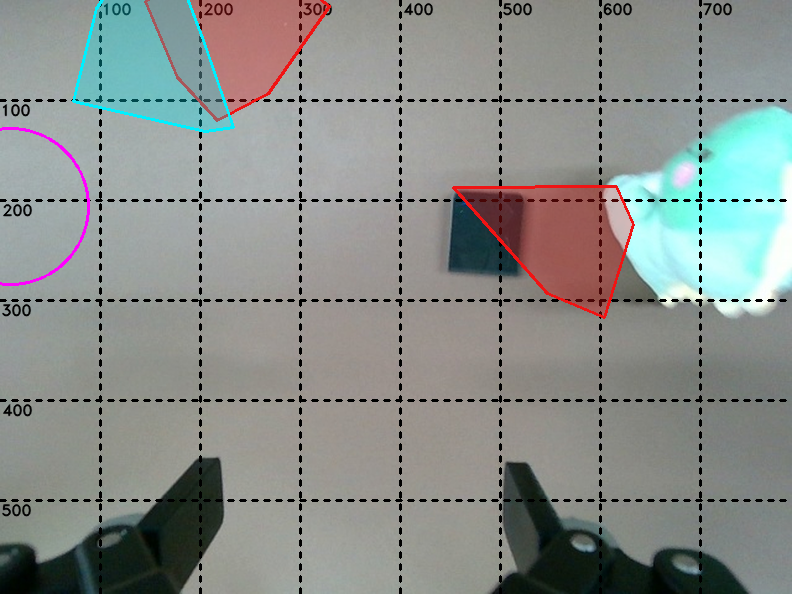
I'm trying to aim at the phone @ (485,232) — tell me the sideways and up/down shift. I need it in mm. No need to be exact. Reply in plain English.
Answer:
Lining up the fingers on the phone @ (485,232) means moving them 103mm right and 90mm up.
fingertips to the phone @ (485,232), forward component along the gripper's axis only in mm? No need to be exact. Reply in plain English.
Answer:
To be level with the phone @ (485,232), the gripper must still advance 341mm.
